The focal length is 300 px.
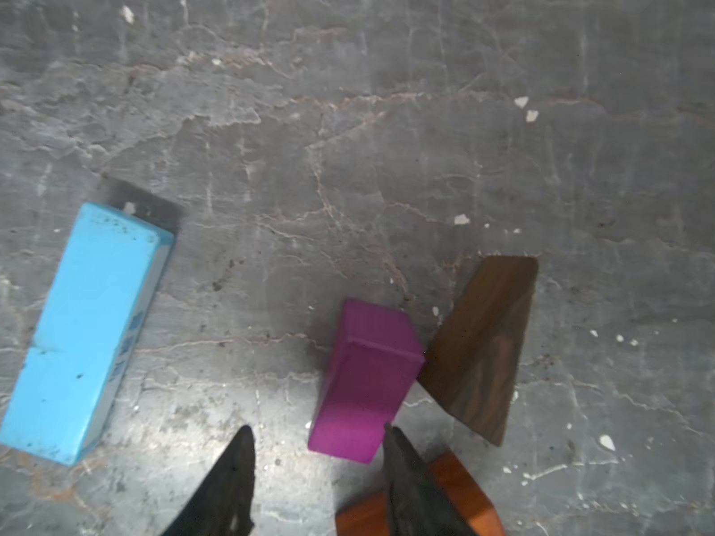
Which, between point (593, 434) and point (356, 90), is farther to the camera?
point (593, 434)

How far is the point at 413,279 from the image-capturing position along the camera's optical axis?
5.30 inches

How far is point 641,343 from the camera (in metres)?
0.159

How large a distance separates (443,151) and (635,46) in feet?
0.326

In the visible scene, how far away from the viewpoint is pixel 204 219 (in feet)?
0.378

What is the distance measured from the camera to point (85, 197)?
106 millimetres

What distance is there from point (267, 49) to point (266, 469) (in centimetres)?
16.3

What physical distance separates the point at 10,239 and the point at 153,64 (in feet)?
0.276

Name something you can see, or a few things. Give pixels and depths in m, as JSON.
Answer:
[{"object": "purple wedge", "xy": [365, 376], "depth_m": 0.106}]

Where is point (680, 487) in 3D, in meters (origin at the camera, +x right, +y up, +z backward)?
(0.158, -0.101, -0.168)

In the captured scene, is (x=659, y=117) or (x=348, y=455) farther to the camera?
(x=659, y=117)

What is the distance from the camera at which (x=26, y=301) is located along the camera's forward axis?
10.4 centimetres

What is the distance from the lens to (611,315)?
15.5cm

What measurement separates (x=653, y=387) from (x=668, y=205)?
0.081 meters

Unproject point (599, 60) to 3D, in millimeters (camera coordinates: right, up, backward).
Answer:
(106, 86, -147)

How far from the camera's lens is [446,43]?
0.433ft

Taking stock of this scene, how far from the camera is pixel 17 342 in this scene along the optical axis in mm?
103

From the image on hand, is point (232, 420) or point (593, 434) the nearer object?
point (232, 420)
